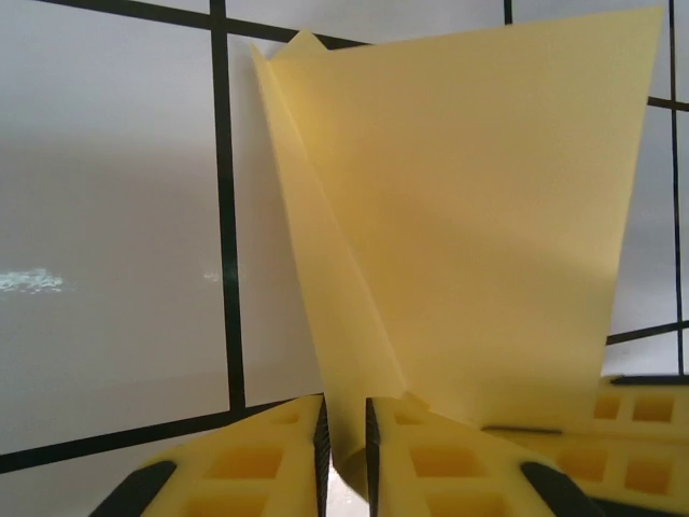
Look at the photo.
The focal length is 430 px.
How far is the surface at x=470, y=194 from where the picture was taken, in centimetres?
about 11.4 centimetres
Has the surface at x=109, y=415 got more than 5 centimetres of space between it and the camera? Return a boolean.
true
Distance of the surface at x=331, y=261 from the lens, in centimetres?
about 11.8 centimetres
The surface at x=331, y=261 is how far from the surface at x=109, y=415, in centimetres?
about 6.5 centimetres
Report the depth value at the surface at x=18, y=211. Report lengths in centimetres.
about 9.0 centimetres
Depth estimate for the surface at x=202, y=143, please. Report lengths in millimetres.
about 105 millimetres
